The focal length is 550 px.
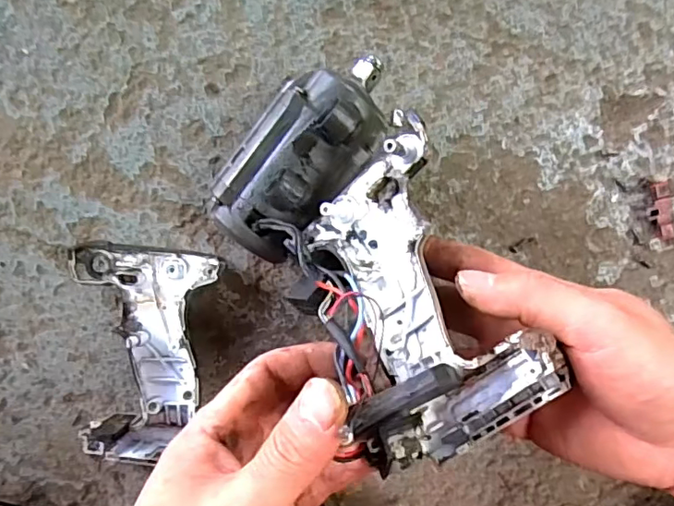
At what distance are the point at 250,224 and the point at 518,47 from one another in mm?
217

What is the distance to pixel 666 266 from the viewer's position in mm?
384

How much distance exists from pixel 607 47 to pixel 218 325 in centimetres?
32.6

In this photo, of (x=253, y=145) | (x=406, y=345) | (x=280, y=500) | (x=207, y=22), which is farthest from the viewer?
(x=207, y=22)

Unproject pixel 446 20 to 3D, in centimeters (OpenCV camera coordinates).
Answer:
(7.3, -15.6, 36.9)

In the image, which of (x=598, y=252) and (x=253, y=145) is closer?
(x=253, y=145)

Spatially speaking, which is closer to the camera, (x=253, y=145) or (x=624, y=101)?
(x=253, y=145)

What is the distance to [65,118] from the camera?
1.228 feet

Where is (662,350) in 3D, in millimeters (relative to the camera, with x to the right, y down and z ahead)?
(136, 41, 230)

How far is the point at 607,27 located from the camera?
36.9cm

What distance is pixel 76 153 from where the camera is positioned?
377mm

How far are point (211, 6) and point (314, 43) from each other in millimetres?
73

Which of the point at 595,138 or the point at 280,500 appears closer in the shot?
the point at 280,500

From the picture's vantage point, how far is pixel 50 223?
0.382 metres

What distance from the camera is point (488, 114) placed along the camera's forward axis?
0.375 metres

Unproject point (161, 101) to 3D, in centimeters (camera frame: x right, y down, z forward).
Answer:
(-11.9, -10.3, 37.4)

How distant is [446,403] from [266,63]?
0.805 feet

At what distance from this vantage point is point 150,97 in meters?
0.374

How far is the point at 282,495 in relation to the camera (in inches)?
8.18

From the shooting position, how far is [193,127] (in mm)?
375

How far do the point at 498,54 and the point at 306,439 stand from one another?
0.288 meters

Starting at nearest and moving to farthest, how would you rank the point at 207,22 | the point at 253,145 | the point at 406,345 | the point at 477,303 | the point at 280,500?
1. the point at 280,500
2. the point at 477,303
3. the point at 406,345
4. the point at 253,145
5. the point at 207,22

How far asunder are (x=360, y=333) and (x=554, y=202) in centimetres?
19.6
